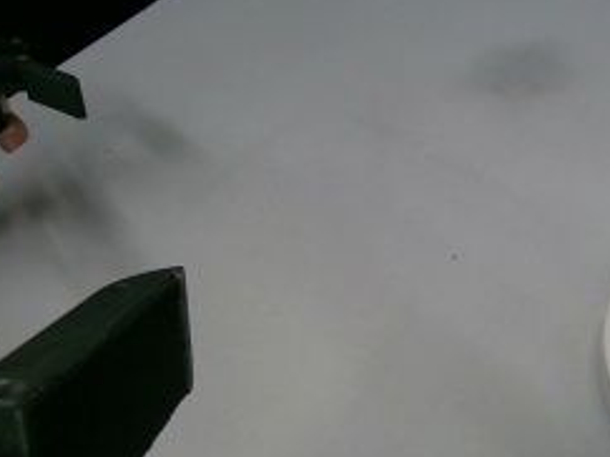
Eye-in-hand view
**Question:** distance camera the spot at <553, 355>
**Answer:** The spot at <553, 355> is at a depth of 21.2 centimetres.

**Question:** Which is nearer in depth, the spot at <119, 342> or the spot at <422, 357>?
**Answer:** Measured from the camera, the closer of the spot at <119, 342> and the spot at <422, 357> is the spot at <119, 342>.

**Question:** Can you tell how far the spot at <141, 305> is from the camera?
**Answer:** The spot at <141, 305> has a depth from the camera of 8.1 centimetres.

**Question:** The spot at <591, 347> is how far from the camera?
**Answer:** The photo places the spot at <591, 347> at a depth of 20.7 centimetres.

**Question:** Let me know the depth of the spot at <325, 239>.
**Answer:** The depth at the spot at <325, 239> is 30.4 centimetres.

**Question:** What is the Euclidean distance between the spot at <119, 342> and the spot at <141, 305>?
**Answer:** The spot at <141, 305> lies at a distance from the spot at <119, 342> of about 0.8 centimetres.

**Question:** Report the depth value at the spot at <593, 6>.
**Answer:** The spot at <593, 6> is at a depth of 33.1 centimetres.

